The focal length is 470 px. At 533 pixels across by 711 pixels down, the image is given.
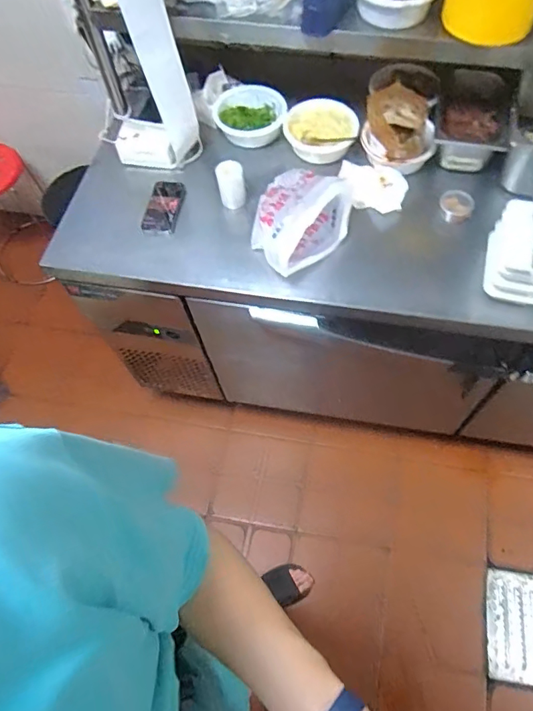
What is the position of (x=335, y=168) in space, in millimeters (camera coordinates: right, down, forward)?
(166, -434, 1116)

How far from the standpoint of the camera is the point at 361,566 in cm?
140.0

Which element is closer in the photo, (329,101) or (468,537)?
(329,101)

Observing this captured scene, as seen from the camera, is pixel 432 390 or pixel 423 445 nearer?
pixel 432 390

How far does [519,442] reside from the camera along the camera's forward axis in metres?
1.446

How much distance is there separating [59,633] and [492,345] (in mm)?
918

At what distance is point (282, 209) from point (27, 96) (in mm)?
1508

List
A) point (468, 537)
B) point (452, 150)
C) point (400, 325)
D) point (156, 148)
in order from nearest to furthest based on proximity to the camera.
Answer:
point (400, 325), point (452, 150), point (156, 148), point (468, 537)

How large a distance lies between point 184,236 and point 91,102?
1.084 m

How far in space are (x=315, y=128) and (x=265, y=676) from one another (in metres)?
1.115

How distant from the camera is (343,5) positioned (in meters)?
0.974

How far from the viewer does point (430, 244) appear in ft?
3.416

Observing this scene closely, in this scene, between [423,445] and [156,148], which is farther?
[423,445]

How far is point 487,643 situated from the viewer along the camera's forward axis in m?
1.264

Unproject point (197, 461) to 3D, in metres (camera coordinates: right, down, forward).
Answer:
(-0.229, 0.370, 1.621)

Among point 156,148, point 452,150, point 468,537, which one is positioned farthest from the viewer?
point 468,537

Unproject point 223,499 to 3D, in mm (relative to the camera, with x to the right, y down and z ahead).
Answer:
(-136, 485, 1555)

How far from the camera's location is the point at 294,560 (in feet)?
4.721

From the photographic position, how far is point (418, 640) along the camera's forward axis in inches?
50.21

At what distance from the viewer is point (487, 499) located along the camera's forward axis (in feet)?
4.777

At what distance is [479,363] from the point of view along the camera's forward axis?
963 mm

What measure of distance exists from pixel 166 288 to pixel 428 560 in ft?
3.630

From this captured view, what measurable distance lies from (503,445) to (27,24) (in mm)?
2039
